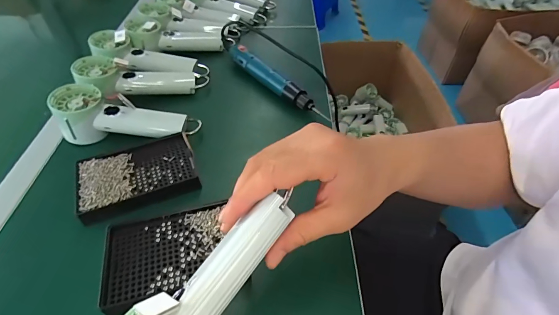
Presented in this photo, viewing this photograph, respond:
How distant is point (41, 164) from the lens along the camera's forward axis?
49.3cm

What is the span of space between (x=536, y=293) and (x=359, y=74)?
1.245m

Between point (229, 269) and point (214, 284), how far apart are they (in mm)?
13

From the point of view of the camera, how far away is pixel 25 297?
0.469m

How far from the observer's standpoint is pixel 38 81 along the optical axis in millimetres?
1205

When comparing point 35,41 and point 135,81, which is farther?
point 35,41

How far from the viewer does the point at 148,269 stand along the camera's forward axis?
0.314 meters

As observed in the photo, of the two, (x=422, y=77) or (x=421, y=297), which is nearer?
(x=421, y=297)

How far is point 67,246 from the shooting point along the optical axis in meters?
0.520

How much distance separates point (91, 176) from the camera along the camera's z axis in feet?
1.258

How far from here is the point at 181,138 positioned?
436 millimetres

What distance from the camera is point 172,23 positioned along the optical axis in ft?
2.079

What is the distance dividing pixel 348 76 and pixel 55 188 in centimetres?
119.7

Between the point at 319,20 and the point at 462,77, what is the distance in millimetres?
1183

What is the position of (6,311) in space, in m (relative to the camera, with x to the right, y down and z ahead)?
(-0.390, 0.219, 0.452)

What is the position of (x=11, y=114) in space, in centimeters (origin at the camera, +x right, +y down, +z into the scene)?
(-100.6, -16.1, 119.4)

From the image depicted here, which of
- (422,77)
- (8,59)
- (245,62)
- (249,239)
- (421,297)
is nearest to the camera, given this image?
(249,239)

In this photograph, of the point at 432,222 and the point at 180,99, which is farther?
the point at 180,99

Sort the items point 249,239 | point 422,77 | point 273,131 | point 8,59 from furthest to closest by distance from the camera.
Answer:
1. point 422,77
2. point 8,59
3. point 273,131
4. point 249,239

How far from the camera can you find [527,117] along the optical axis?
315mm

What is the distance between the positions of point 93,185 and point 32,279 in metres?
0.239

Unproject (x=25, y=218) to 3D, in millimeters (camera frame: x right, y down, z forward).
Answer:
(-390, 94, 486)

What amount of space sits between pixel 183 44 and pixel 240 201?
47.6 centimetres
